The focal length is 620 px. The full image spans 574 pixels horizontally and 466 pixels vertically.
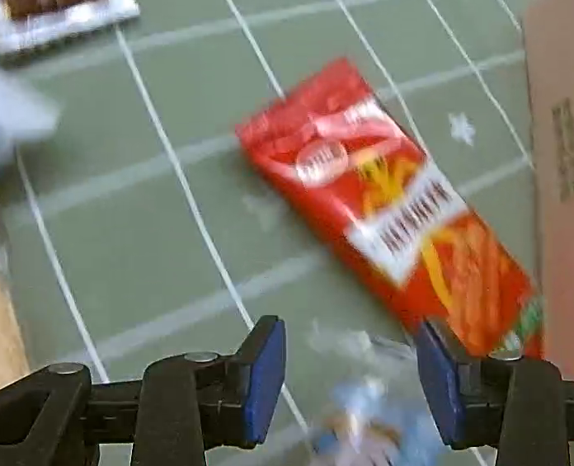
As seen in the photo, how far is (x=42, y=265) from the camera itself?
0.18 meters

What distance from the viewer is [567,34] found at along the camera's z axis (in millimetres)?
258

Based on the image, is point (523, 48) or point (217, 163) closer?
point (217, 163)

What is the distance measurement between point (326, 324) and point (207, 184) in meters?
0.06

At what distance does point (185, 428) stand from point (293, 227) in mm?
141

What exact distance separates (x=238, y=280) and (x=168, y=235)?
0.090 feet

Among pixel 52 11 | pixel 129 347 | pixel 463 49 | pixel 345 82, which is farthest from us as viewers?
pixel 463 49

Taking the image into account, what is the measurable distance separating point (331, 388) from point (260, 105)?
107 mm

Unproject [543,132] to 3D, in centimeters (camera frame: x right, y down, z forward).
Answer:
(11.7, -4.5, 26.2)

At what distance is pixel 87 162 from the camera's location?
201 mm

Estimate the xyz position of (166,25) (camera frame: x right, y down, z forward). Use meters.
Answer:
(-0.048, -0.080, 0.229)

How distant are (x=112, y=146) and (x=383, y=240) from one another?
10.0 centimetres

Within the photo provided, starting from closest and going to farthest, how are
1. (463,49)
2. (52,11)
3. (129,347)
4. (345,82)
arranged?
(129,347) < (52,11) < (345,82) < (463,49)

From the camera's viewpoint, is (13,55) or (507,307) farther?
(507,307)

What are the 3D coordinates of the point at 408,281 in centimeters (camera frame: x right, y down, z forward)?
(4.2, 1.7, 21.1)

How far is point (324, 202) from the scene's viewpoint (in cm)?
21.2

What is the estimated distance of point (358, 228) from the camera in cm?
21.3

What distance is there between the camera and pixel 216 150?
21.8 cm

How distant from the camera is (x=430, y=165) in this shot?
0.23 metres

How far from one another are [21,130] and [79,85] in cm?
3.9

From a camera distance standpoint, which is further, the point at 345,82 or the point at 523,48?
the point at 523,48

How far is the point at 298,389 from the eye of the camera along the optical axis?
198 millimetres

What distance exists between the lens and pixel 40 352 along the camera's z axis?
176mm
